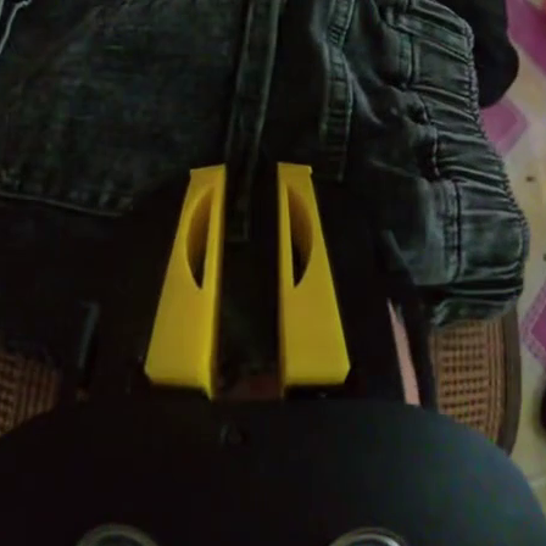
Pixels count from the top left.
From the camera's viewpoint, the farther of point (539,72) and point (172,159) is point (539,72).
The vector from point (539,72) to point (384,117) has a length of 325 millimetres.
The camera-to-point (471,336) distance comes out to 205 millimetres.
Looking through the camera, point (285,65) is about 150 millimetres away.
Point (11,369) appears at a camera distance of 153 millimetres.
